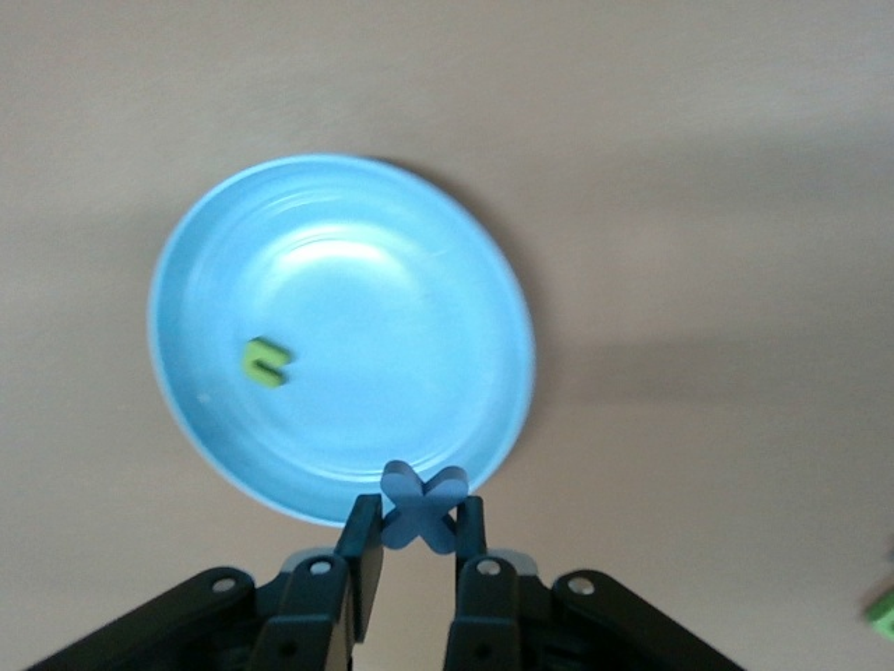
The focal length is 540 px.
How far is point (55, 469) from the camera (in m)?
0.355
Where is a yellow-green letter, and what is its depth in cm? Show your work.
Location: (264, 364)
Endpoints: (243, 355), (283, 368)
Size in the image = √((283 - 243)² + (368 - 355)²) = 42 px
True size ≈ 2.2 cm
Depth = focal length × true size / size in the image = 540 × 2.2 / 42 = 28.3 cm
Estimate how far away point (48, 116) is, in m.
0.281
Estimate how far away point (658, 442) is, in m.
0.293
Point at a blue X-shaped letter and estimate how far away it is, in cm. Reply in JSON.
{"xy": [421, 506], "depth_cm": 14.7}
